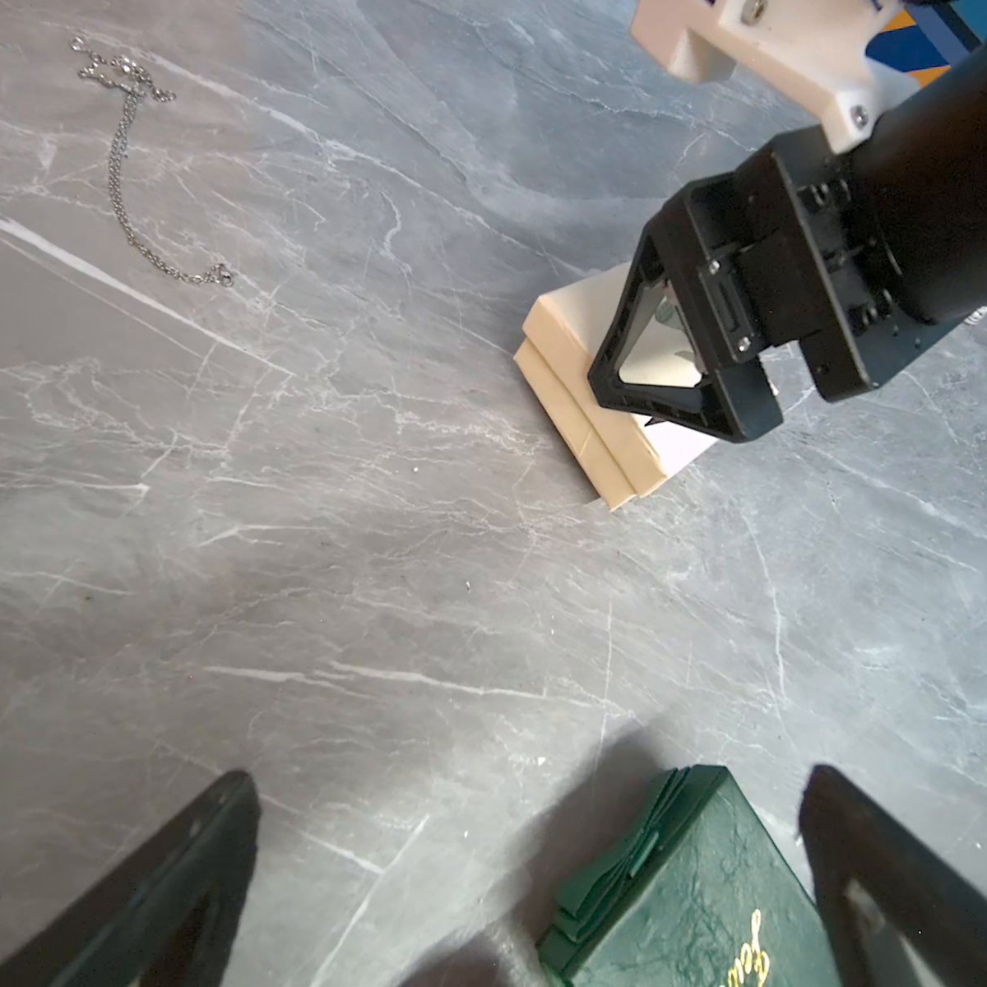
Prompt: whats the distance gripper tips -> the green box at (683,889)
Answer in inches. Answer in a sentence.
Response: The Euclidean distance from the gripper fingertips to the green box at (683,889) is 4.8 in.

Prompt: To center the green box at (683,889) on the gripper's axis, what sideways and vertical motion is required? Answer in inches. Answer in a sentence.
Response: The alignment correction needed for the green box at (683,889) in the gripper frame is 1.9 in right and 4.1 in down.

